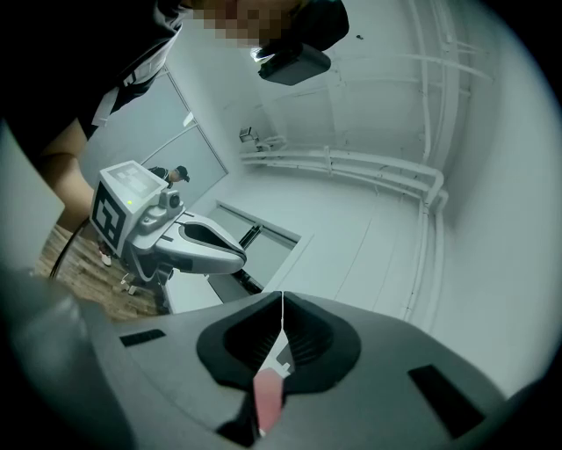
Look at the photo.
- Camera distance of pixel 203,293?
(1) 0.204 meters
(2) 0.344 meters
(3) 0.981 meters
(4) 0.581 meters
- (3)
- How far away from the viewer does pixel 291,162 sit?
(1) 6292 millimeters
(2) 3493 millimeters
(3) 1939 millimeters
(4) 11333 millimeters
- (3)
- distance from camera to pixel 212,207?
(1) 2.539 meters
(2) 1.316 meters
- (1)
